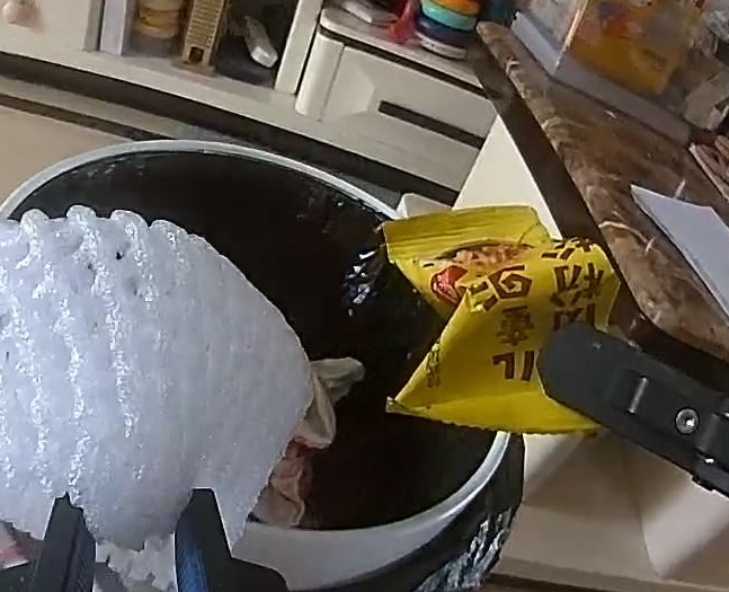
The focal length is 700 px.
The camera sees pixel (428, 118) at a depth of 1316mm.
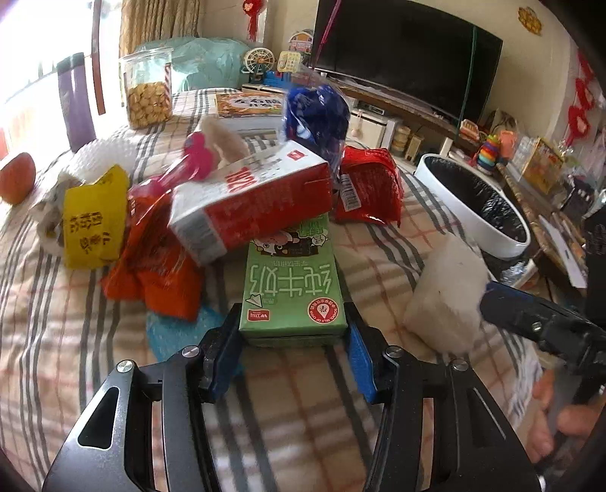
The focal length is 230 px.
The camera sees pixel (433, 125) at a depth of 998mm.
